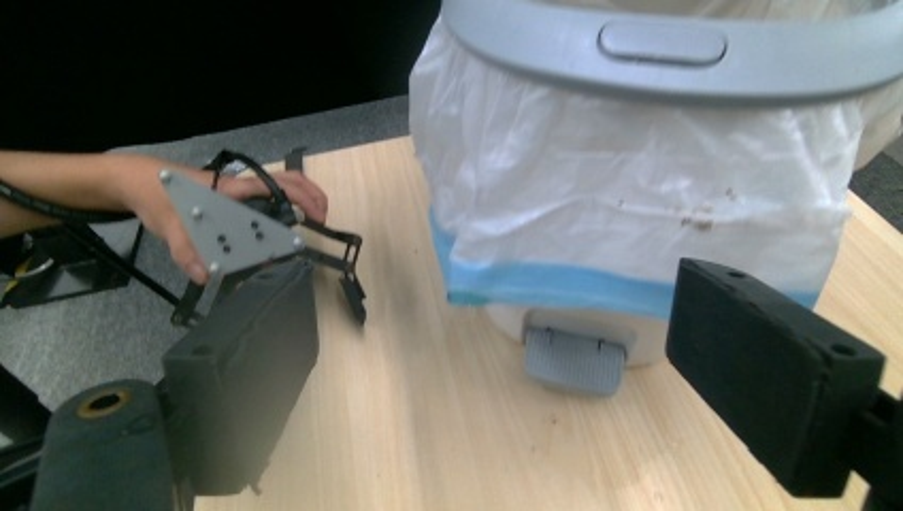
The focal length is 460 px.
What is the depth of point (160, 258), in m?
1.324
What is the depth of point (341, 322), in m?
0.390
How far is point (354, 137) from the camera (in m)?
1.591
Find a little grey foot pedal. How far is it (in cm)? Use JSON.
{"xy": [576, 363], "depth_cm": 32.0}
